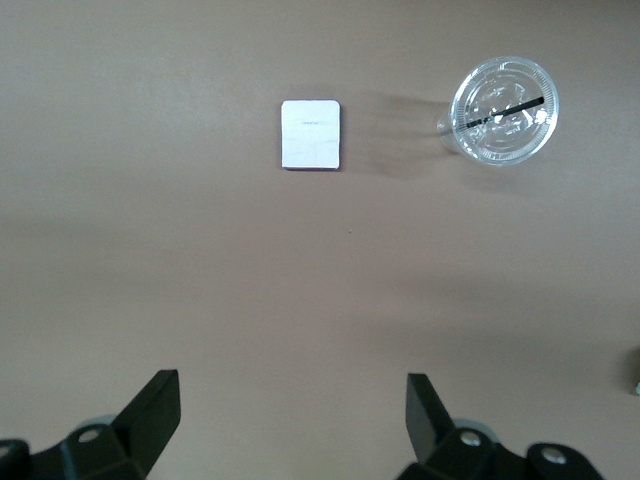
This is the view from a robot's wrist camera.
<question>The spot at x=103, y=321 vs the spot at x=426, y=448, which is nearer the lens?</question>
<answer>spot at x=426, y=448</answer>
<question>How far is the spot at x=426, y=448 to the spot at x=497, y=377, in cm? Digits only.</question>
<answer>51</answer>
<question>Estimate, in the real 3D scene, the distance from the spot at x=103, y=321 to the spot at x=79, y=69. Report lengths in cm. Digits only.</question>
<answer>36</answer>
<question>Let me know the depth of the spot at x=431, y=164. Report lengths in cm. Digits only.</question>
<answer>51</answer>
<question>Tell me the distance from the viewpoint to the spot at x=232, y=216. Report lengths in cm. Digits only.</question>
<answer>54</answer>
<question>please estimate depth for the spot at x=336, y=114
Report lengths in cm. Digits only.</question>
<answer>50</answer>
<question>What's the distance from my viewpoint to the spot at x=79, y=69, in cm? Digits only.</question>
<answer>51</answer>
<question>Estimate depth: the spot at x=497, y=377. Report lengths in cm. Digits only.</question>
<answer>56</answer>
